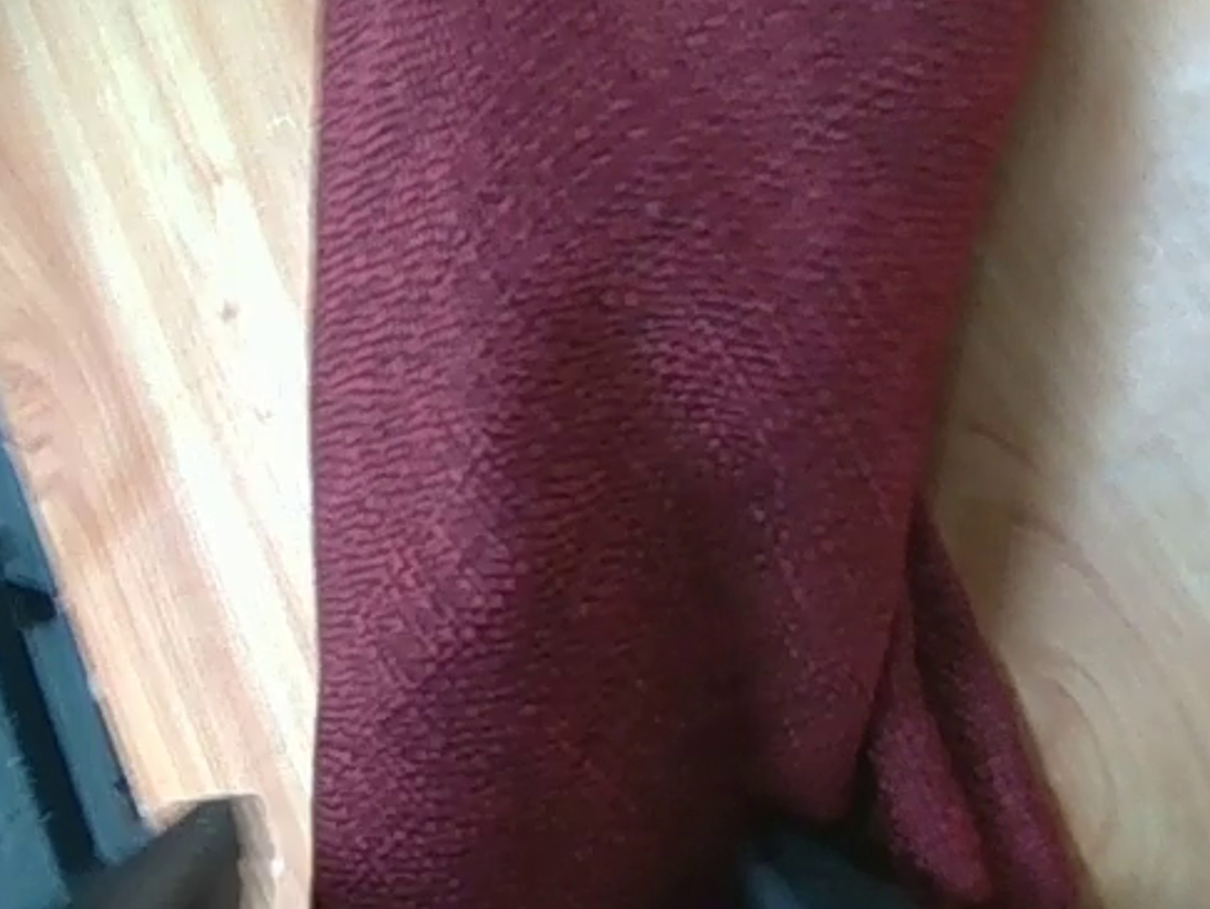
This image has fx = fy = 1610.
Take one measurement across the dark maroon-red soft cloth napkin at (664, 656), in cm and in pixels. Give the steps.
Physical span: about 5.7 cm
Edges: (323, 651), (993, 662)
Apparent span = sqrt((993 - 323)^2 + (662 - 651)^2) = 670 px
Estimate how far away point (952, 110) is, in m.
0.117
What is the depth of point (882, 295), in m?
0.121
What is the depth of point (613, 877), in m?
0.136
